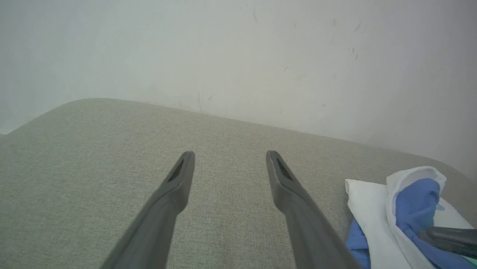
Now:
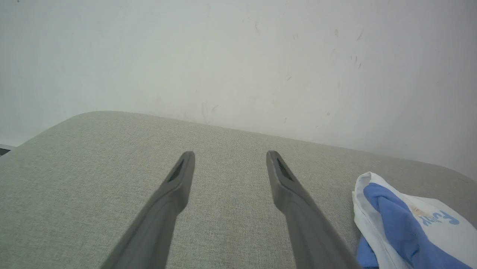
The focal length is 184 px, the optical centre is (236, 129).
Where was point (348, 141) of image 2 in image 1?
[342, 132]
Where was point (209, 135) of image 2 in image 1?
[206, 124]
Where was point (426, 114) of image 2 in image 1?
[418, 108]
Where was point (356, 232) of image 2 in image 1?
[348, 217]
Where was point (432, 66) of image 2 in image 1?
[426, 60]
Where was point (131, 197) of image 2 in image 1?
[128, 182]
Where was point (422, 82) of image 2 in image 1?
[416, 75]
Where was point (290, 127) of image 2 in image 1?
[286, 118]
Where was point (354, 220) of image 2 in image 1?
[348, 207]
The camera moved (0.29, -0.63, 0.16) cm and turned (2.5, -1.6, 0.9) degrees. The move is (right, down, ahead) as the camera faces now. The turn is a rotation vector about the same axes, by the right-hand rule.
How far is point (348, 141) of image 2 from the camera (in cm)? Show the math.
Match in image 1: (342, 132)
Lens distortion: small
Corrected for the turn = (342, 132) rotated by (-2.5, 1.6, -0.9) degrees = (349, 138)
Parallax in y = 138 - 141 = -3 px, too small to triangulate
Depth: about 62.3 cm
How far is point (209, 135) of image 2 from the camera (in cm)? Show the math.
Match in image 1: (206, 124)
Lens distortion: small
Corrected for the turn = (206, 124) rotated by (-2.5, 1.6, -0.9) degrees = (211, 132)
Parallax in y = 132 - 135 = -3 px, too small to triangulate
Depth: about 39.5 cm
